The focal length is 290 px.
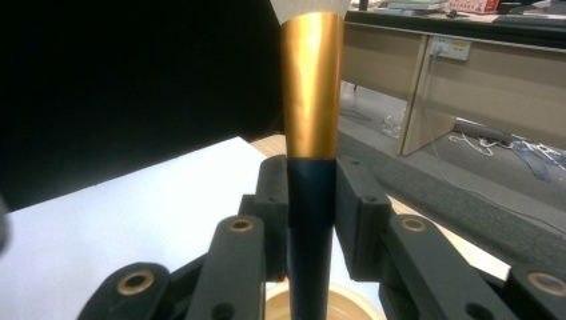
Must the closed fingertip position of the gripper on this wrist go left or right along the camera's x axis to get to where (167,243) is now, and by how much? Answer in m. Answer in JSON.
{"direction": "left", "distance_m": 0.141}

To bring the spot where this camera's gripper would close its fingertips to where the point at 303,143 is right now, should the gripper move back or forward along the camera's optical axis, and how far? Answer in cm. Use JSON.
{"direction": "back", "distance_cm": 2.8}

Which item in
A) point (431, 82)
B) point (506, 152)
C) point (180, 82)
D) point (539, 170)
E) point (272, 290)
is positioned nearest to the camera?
point (272, 290)

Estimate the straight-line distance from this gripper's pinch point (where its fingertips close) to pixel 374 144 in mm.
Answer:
1849

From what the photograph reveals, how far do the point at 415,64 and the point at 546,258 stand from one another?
100.1cm

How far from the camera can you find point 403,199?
1580mm

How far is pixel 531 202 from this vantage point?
4.495 feet

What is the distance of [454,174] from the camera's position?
1.573 metres

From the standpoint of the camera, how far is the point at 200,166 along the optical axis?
47.3 centimetres

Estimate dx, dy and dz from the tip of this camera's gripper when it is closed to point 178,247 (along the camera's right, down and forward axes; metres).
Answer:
(-0.126, 0.090, 0.215)

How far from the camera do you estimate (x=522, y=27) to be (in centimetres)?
74.0

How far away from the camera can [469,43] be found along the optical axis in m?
1.237

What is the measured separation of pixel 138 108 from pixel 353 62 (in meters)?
1.580

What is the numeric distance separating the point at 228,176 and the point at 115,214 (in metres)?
0.159

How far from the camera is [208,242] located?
0.334 m

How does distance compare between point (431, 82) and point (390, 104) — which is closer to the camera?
point (431, 82)

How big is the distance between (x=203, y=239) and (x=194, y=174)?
144mm

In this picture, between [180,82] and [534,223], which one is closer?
[180,82]

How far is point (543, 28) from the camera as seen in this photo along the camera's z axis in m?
0.708

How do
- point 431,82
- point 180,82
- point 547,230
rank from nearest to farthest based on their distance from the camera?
point 180,82, point 547,230, point 431,82

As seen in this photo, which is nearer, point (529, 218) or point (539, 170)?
point (529, 218)

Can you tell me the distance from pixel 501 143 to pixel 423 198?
79.0 centimetres

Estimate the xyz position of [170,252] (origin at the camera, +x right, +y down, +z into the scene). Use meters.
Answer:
(-0.124, 0.102, 0.322)

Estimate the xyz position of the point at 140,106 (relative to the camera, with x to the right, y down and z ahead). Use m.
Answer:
(-0.225, -0.088, 0.461)

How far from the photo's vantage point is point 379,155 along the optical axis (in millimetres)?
1770

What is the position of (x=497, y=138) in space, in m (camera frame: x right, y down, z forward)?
(1.388, -0.149, 1.850)

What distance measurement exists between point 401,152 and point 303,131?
1770 mm
